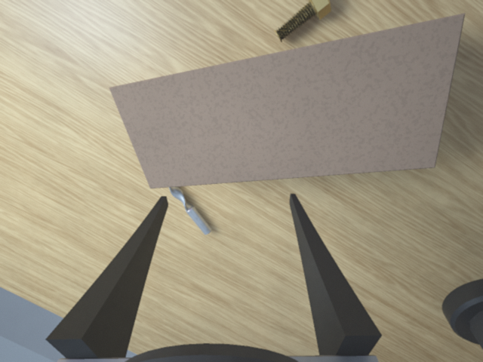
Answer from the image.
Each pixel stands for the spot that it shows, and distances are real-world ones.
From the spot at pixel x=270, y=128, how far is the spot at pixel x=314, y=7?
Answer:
88 mm
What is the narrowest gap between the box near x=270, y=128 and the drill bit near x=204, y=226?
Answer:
25 mm
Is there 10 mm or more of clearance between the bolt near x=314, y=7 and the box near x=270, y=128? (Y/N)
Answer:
N
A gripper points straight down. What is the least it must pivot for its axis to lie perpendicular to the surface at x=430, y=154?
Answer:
0°
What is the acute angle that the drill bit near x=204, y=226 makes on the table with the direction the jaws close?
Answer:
58°
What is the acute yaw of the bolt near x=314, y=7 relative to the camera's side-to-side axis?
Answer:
36°
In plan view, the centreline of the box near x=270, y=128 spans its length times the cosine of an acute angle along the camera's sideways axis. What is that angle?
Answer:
11°
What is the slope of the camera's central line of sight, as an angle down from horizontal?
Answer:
59°
